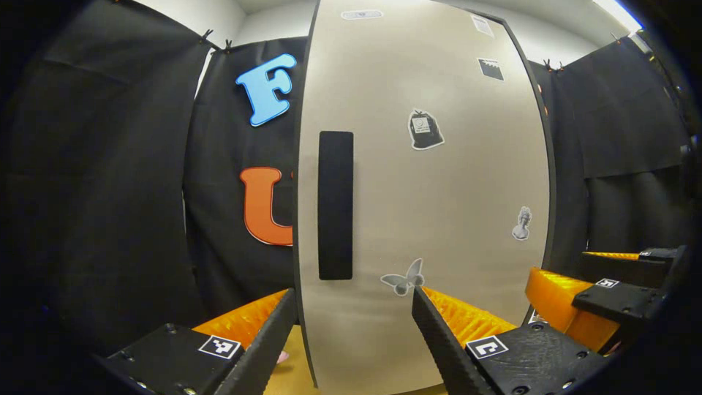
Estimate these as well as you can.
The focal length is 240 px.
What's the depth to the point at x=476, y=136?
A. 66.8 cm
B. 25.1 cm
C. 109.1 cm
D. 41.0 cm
B
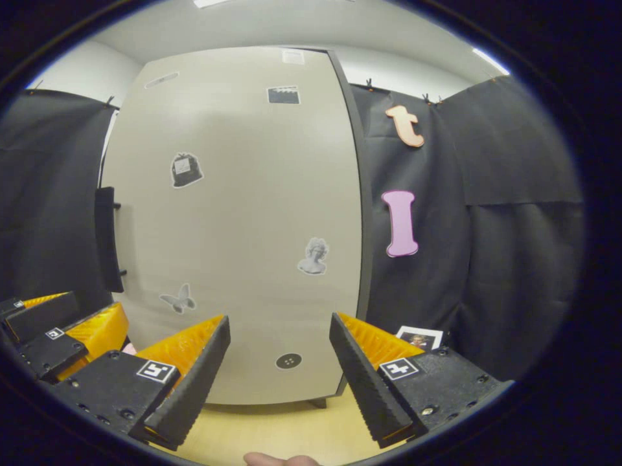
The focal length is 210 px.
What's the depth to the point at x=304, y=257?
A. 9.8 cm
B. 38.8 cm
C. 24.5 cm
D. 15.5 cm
C
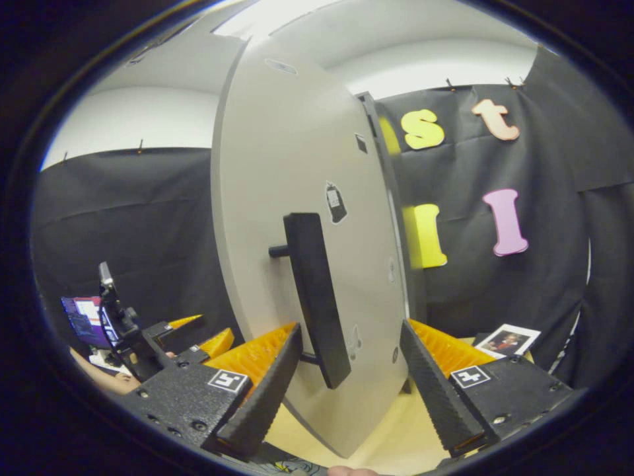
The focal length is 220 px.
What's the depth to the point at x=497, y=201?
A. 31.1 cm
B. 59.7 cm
B
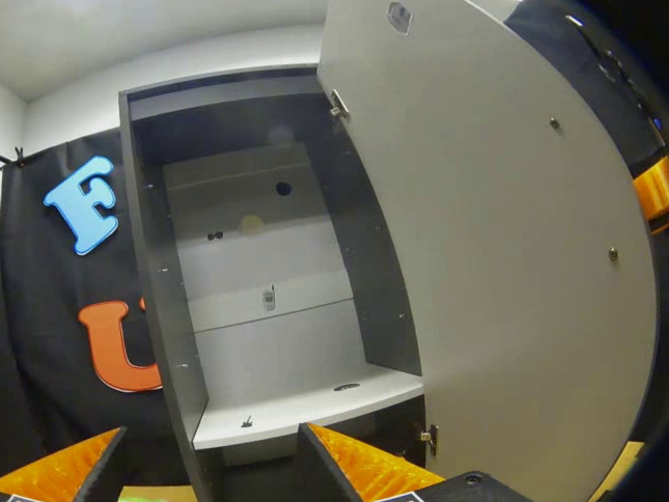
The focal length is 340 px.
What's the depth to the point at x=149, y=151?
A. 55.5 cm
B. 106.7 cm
A
